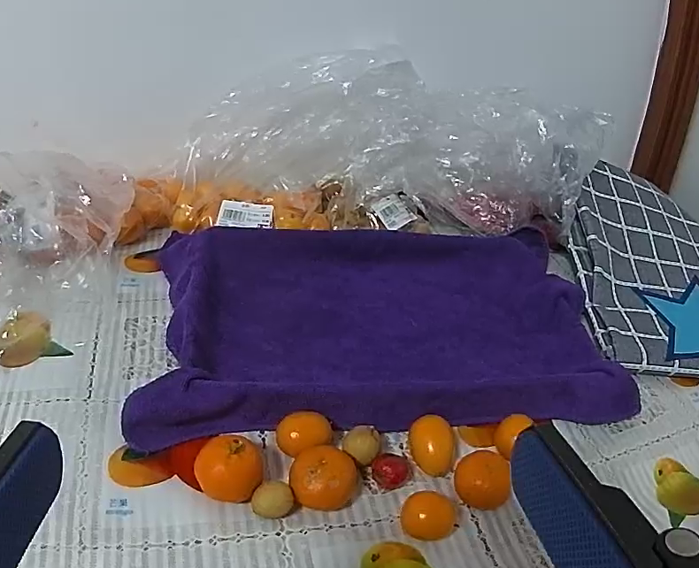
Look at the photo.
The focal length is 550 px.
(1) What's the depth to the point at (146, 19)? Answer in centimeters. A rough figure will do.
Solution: 51 cm.
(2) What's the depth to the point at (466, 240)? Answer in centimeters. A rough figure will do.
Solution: 55 cm.
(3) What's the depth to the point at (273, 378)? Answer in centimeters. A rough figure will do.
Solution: 40 cm.
